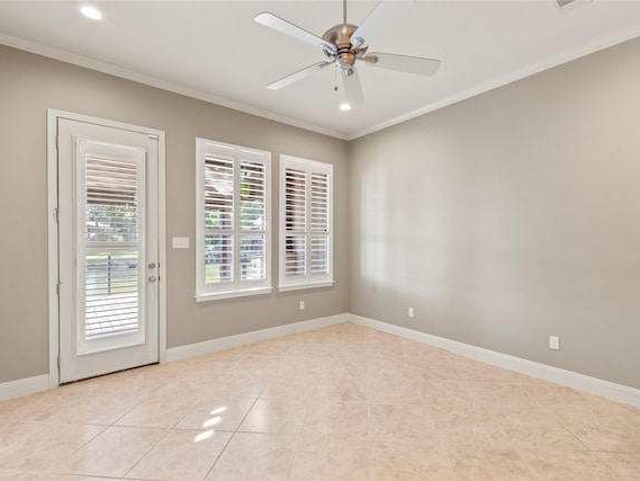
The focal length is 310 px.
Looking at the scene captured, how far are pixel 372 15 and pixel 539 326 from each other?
307 centimetres

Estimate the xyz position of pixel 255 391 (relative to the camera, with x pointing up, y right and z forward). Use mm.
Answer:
(-1333, -559, 2800)

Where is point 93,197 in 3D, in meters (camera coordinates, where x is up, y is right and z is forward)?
(0.41, -2.14, 3.07)

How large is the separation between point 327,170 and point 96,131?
290 cm

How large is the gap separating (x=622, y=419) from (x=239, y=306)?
3.74m

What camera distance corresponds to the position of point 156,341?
3.43 meters

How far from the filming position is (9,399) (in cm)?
270

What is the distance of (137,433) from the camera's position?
2220 millimetres

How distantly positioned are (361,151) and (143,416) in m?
4.20

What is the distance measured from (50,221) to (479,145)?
4328mm

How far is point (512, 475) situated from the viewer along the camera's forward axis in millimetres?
1748

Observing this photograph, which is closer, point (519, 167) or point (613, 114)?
point (613, 114)

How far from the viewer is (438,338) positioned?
3858 mm

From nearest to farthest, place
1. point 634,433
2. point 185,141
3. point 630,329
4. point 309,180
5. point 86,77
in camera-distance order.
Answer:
1. point 634,433
2. point 630,329
3. point 86,77
4. point 185,141
5. point 309,180

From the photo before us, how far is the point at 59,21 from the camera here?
2.53 metres

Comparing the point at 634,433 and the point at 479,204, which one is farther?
the point at 479,204

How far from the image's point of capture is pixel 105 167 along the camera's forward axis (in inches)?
123

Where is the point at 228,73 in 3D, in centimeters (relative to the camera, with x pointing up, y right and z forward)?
(171, -93, 327)

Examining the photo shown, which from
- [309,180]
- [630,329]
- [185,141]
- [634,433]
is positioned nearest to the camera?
[634,433]

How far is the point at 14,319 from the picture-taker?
275 centimetres

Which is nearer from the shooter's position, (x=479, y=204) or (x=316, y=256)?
(x=479, y=204)

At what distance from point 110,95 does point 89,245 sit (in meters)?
1.49

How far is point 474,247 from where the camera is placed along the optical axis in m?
3.52
